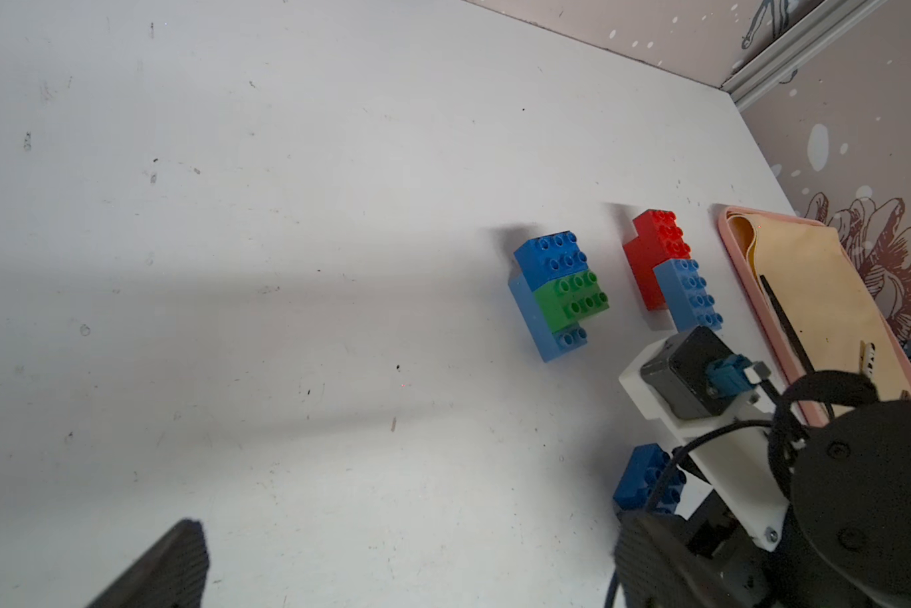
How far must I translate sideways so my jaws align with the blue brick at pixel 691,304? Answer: 0.242 meters to the right
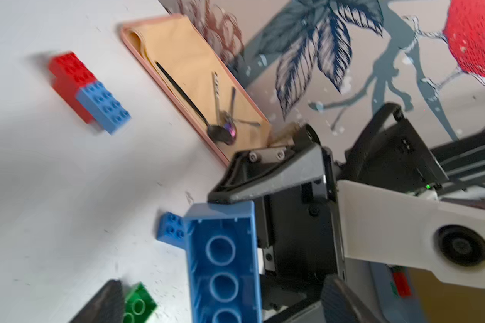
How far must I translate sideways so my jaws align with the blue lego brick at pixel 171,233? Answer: 0.062 meters to the left
